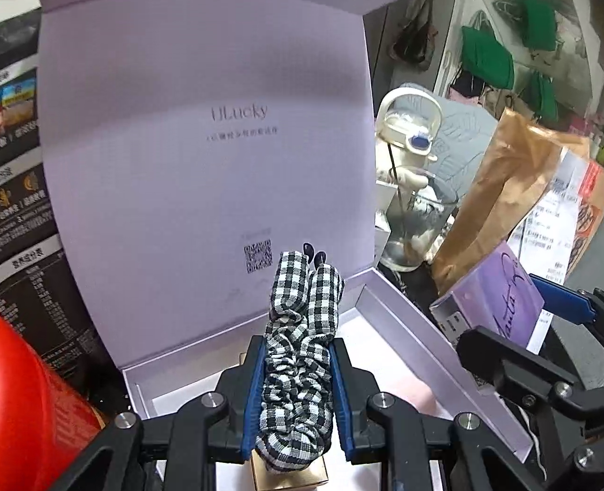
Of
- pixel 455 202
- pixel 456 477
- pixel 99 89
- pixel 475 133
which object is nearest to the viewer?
pixel 456 477

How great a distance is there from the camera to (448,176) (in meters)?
0.590

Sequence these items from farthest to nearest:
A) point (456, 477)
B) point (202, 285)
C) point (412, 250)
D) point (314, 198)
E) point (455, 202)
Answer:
point (412, 250), point (455, 202), point (314, 198), point (202, 285), point (456, 477)

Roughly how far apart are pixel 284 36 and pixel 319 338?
0.174m

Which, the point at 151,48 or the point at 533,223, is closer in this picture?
the point at 151,48

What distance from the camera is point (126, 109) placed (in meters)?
0.112

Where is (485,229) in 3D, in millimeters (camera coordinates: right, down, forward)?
(176, -19, 236)

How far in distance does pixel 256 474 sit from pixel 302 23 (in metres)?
0.280

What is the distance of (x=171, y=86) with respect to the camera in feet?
0.400

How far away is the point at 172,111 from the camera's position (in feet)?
0.416

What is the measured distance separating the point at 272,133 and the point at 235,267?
85 millimetres

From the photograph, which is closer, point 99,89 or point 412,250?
point 99,89

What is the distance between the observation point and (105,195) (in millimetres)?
119

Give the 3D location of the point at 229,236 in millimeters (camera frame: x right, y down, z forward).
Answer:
(-42, -5, 166)

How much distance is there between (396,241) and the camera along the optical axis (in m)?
0.340

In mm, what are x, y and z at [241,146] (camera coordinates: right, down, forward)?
(-34, -56, 155)

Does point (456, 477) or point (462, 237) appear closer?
point (456, 477)

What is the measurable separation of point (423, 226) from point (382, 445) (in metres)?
0.293

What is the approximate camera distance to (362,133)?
0.202 meters

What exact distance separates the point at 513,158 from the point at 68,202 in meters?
0.331

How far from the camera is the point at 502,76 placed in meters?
1.232

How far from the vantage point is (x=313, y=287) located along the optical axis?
12.4 centimetres

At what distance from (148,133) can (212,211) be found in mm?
57
